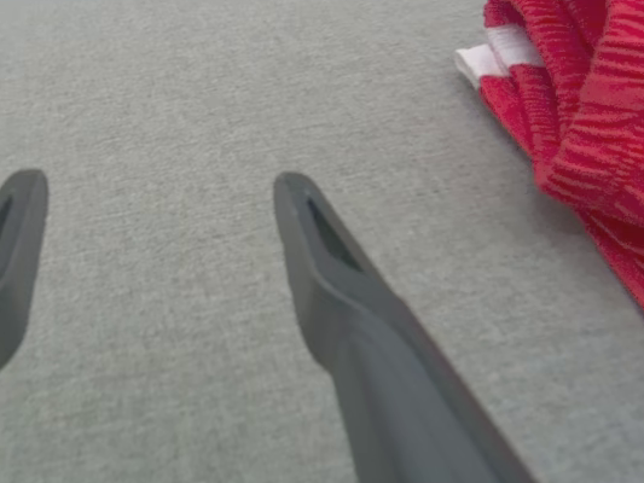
3D distance between point column 111, row 187 and point column 556, row 184 ... 12.8 cm
camera-to-point column 636, row 126 distance ... 16.4 cm
further back: point column 120, row 332 or point column 111, row 187 ... point column 111, row 187
farther item, point column 242, row 41 vs point column 222, row 325 ... point column 242, row 41
